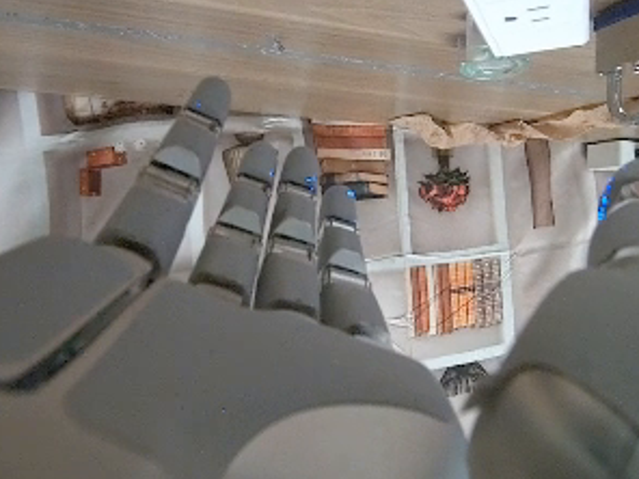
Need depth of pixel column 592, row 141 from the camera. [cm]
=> 84.1 cm from the camera.
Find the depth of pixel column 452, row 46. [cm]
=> It's 38.8 cm away.
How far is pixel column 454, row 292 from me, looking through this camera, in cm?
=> Maybe 79.0 cm.
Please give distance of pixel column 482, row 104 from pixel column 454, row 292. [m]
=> Roughly 0.312 m.
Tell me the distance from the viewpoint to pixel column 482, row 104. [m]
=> Around 0.588 m.
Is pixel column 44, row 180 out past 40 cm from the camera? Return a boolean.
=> True
